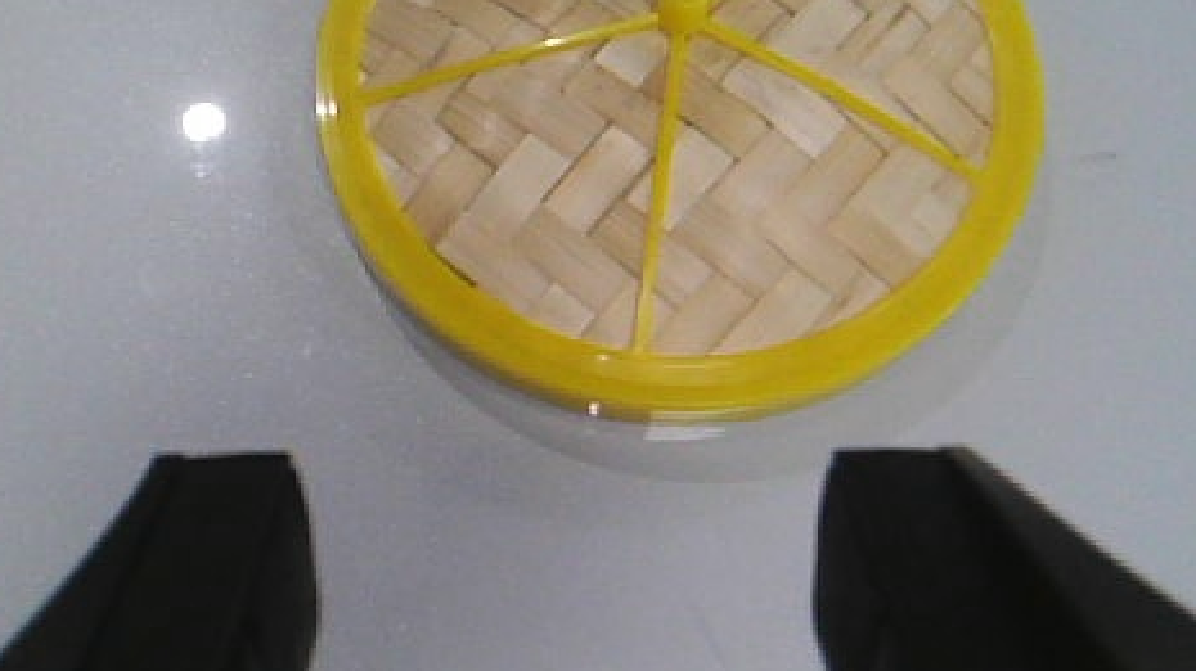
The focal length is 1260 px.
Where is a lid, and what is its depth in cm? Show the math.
Pixel: (680, 83)
Edges: (320, 101), (1040, 101)
Size in pixels = 1040 - 320 = 720 px
True size ≈ 21.6 cm
Depth = focal length × true size / size in pixels = 1260 × 21.6 / 720 = 37.8 cm
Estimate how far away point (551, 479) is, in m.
0.349
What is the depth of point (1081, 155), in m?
0.397
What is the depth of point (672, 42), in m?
0.364
